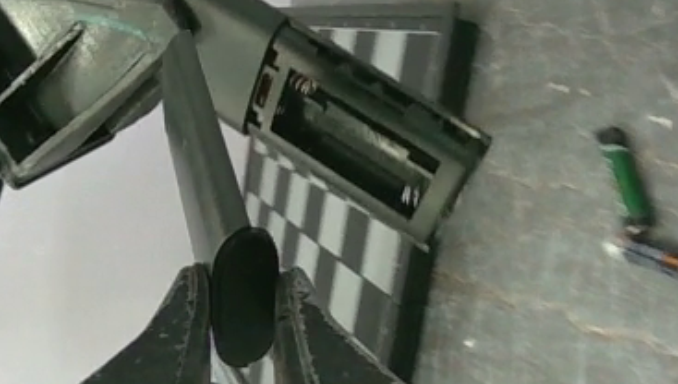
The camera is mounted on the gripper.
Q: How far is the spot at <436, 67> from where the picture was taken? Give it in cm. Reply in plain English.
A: The range from the camera to the spot at <436, 67> is 41.6 cm.
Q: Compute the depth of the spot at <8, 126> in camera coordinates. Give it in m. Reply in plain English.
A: In camera coordinates, the spot at <8, 126> has a depth of 0.248 m.
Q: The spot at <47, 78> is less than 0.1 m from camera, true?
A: No
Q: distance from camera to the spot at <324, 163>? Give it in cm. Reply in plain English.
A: From where the picture was taken, the spot at <324, 163> is about 21.7 cm away.
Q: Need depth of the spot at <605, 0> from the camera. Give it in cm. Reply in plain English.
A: The z-distance from the camera to the spot at <605, 0> is 33.6 cm.
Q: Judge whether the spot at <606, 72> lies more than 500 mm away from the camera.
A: No
